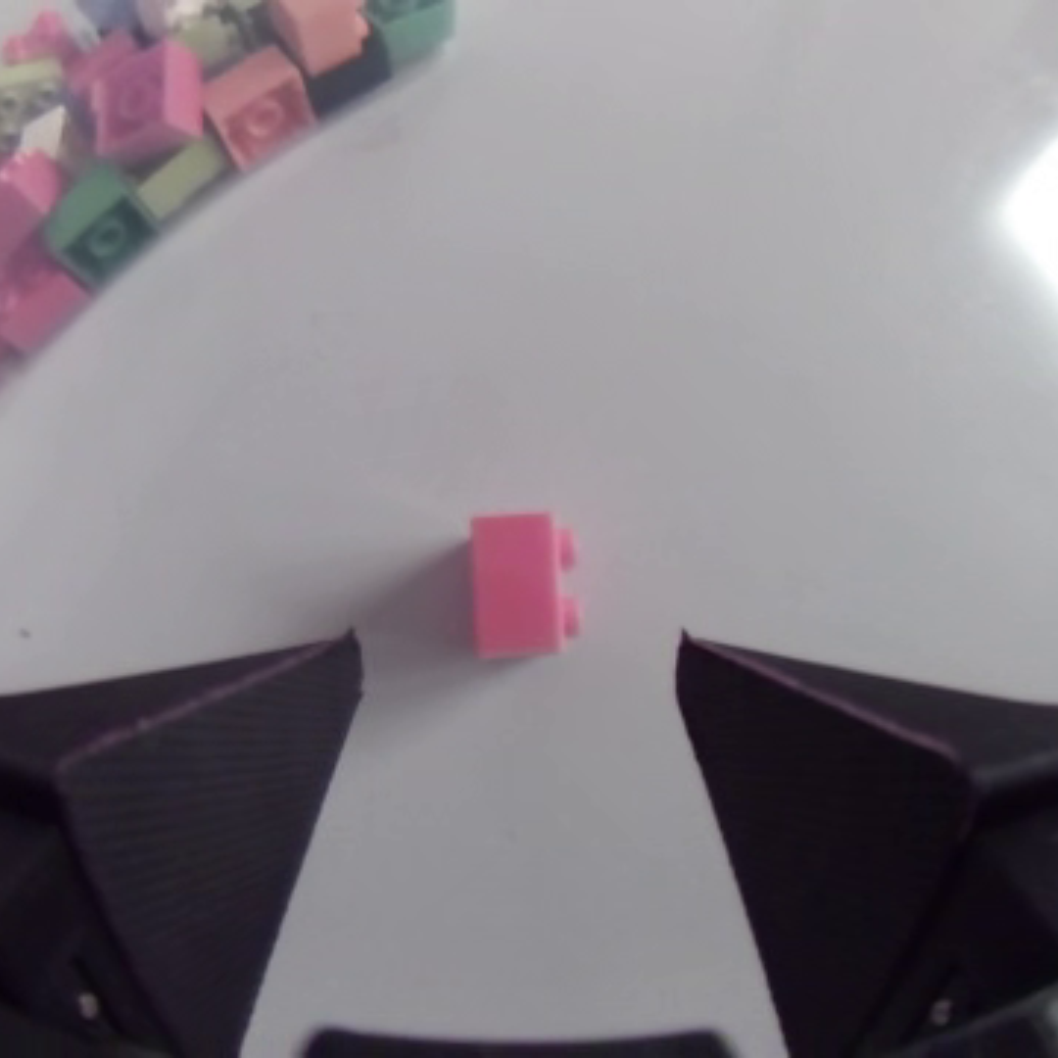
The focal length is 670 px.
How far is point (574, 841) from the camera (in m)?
0.162
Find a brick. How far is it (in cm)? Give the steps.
Pixel: (521, 589)
Opposite edges: (520, 512), (527, 656)
Span in pixels = √((527 - 520)² + (656 - 512)²) = 144 px
True span ≈ 3.2 cm
Distance from the camera = focal length · true span / span in pixels = 670 · 3.2 / 144 = 14.9 cm
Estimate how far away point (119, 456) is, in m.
0.184
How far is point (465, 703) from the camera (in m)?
0.170
